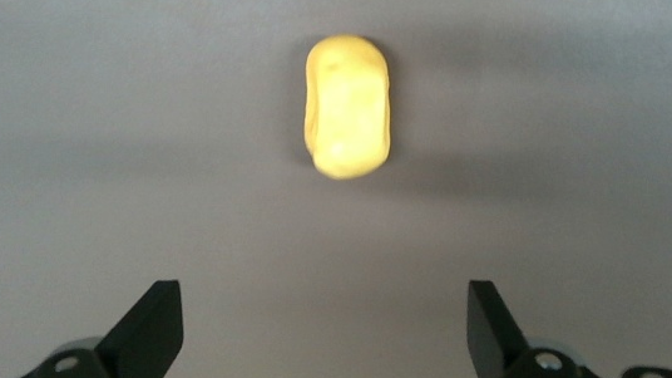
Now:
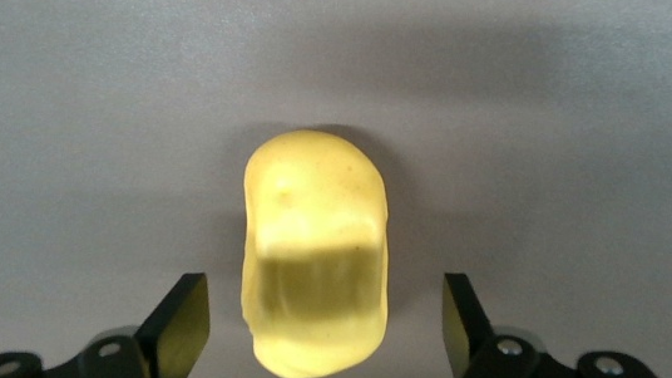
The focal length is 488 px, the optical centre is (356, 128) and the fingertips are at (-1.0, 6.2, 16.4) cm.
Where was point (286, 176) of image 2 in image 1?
[333, 55]
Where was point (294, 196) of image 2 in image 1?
[337, 65]
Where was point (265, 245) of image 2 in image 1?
[321, 92]
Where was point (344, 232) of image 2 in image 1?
[364, 82]
